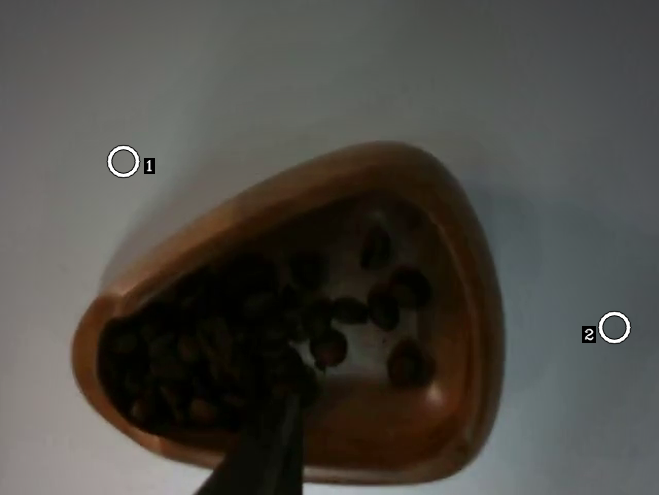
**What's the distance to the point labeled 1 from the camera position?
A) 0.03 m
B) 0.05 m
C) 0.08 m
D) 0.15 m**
D

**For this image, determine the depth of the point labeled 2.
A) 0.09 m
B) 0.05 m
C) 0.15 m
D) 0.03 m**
C

